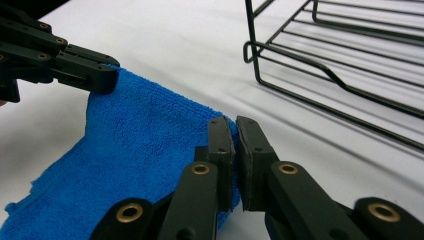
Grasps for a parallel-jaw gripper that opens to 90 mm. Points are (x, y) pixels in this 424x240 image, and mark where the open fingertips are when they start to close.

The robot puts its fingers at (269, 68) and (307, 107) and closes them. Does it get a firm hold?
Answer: No

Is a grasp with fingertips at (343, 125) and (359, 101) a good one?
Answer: No

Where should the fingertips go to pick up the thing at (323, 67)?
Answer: [[275, 98], [297, 75]]

